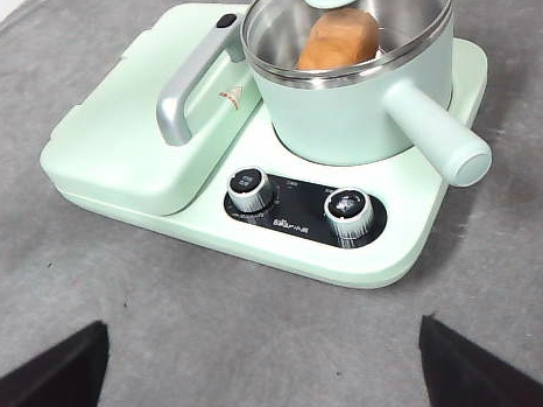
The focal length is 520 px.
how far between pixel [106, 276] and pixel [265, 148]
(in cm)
Best guess: 18.8 centimeters.
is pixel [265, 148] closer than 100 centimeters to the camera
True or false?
true
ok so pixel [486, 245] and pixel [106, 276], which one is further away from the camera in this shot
It would be pixel [106, 276].
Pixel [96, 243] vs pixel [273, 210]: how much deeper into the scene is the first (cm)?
Estimated 10.5 centimeters.
